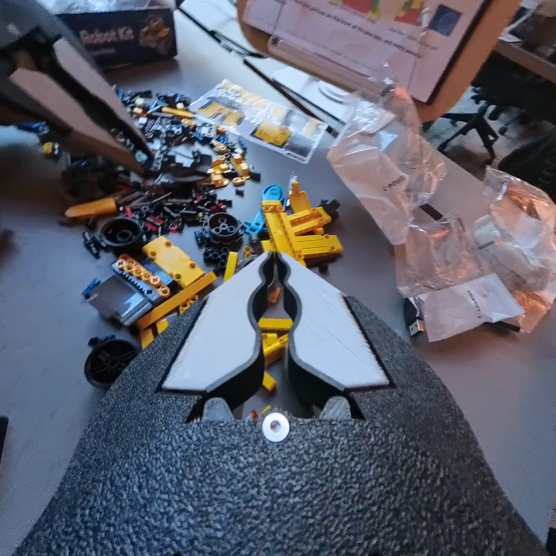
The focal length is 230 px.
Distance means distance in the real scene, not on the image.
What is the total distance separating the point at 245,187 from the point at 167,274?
0.471ft

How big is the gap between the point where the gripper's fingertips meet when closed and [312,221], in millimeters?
124

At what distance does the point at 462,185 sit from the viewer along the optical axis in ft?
1.271

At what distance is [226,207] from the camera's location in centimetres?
25.7

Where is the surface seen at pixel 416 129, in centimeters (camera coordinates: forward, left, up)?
(24.9, -14.8, 15.8)

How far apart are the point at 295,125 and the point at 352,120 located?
0.525ft

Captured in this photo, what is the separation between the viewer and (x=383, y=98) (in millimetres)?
253

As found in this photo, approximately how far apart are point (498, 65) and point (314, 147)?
1.397 meters

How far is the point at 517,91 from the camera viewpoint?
3.457ft

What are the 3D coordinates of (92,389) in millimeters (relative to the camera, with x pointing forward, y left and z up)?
(158, 126, -75)

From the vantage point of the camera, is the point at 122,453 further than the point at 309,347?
No

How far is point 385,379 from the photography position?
0.218ft

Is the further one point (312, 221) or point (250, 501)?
point (312, 221)

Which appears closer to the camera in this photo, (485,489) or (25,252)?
(485,489)

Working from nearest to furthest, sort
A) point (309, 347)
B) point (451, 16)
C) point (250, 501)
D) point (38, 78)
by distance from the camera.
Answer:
1. point (250, 501)
2. point (309, 347)
3. point (38, 78)
4. point (451, 16)

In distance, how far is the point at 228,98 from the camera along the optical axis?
37.1 cm

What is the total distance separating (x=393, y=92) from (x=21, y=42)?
0.320 m

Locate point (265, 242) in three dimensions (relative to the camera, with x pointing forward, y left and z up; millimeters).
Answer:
(235, 12, 36)

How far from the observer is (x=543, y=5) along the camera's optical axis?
92.9 centimetres

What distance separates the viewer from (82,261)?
19.9cm

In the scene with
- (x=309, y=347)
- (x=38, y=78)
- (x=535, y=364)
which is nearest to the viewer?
(x=309, y=347)

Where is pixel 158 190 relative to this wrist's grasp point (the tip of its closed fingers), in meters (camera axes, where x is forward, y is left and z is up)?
(0.081, 0.119, 0.074)

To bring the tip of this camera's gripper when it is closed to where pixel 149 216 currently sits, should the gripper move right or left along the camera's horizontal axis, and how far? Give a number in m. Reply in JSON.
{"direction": "left", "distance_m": 0.126}

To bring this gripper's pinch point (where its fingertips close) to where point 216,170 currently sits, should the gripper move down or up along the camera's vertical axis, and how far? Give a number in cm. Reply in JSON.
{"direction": "up", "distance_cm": 11.4}

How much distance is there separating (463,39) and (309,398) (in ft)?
1.527

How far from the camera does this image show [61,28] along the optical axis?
0.196 m

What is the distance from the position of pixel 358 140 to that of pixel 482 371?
260 millimetres
